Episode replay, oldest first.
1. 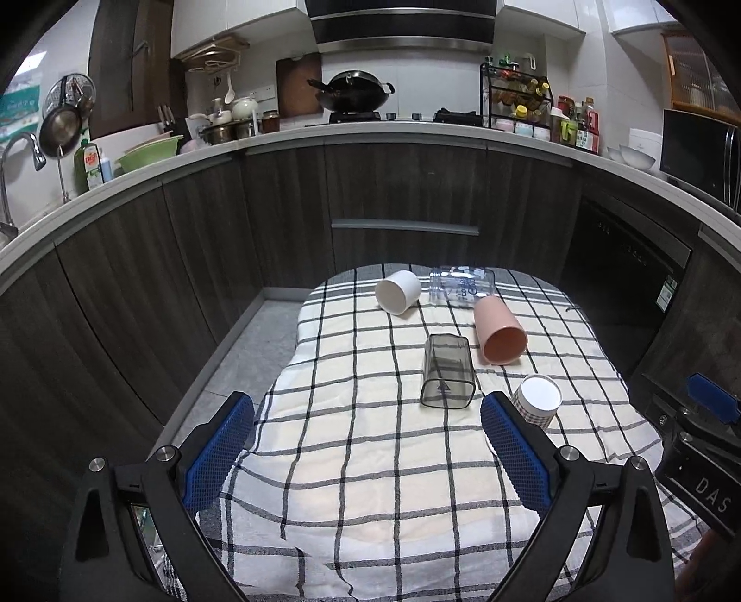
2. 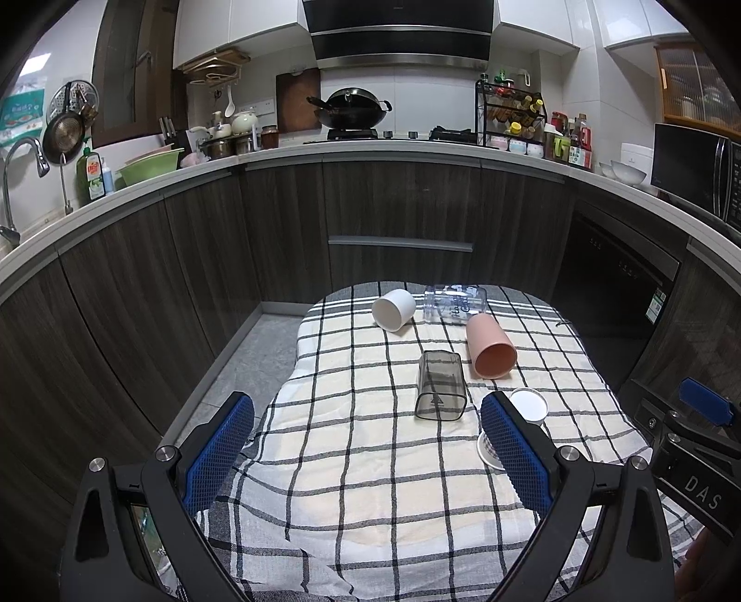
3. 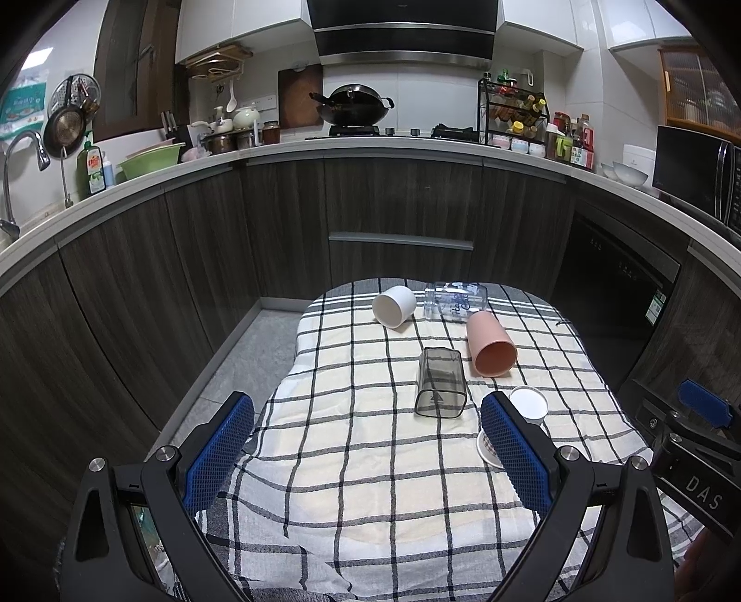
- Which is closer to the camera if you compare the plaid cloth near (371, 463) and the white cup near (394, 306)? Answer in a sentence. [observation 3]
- Comparing how far the plaid cloth near (371, 463) and the white cup near (394, 306) are from the camera, the nearer is the plaid cloth.
